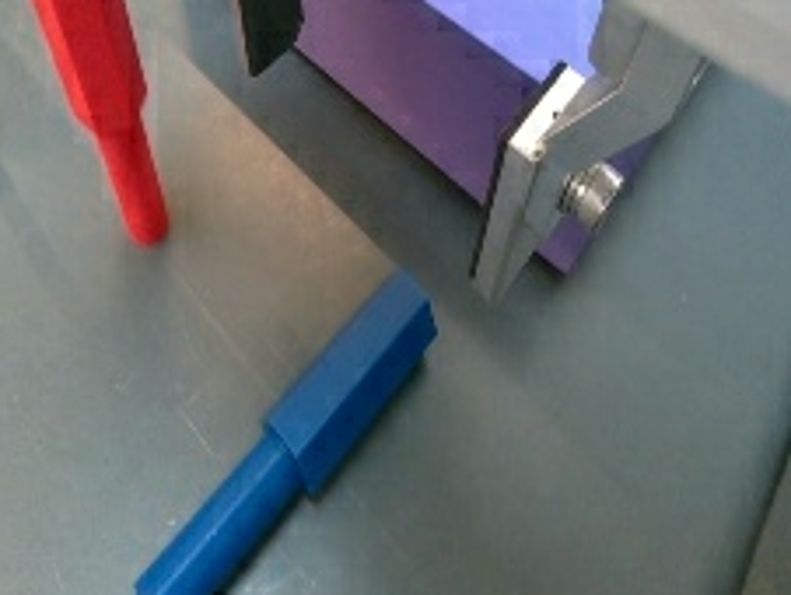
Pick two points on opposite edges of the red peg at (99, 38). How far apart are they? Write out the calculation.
Physical size ~ 2.2 cm
Opposite edges: (52, 56), (131, 27)
Size in pixels = sqrt((131 - 52)**2 + (56 - 27)**2) = 84 px
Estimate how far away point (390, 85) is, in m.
0.213
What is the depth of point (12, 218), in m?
0.206
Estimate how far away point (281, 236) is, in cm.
20.4
